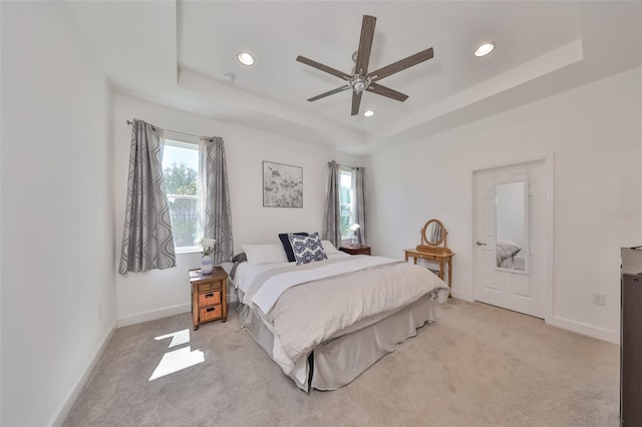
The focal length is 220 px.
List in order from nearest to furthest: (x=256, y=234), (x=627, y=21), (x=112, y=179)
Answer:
(x=627, y=21) < (x=112, y=179) < (x=256, y=234)

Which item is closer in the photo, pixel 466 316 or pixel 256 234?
pixel 466 316

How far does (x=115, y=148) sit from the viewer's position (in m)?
2.58

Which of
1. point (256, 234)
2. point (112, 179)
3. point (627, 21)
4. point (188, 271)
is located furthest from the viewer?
point (256, 234)

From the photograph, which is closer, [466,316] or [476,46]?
[476,46]

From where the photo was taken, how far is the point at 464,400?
1.54m

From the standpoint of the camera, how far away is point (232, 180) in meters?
3.37

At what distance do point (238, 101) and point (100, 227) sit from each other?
2006mm

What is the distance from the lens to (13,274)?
40.9 inches

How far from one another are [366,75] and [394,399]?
2533 millimetres

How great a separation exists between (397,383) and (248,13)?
10.4ft

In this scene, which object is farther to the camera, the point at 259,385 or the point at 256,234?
the point at 256,234

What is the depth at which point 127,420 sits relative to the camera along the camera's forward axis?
4.54 ft

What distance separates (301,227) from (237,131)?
1.90 m

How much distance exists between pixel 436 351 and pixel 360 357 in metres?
0.80

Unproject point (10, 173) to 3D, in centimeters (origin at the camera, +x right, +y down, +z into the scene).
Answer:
(-143, -18, 103)

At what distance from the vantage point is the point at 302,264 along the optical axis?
2908 mm

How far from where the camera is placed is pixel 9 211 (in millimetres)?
1019

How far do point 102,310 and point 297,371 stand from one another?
1.99 m

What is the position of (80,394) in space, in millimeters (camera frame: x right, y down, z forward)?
(-1705, 1285, 1576)

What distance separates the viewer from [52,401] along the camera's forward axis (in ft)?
4.24

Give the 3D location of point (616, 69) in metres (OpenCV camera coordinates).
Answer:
(2.90, -1.41, 2.18)

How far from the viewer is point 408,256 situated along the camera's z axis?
12.9 ft
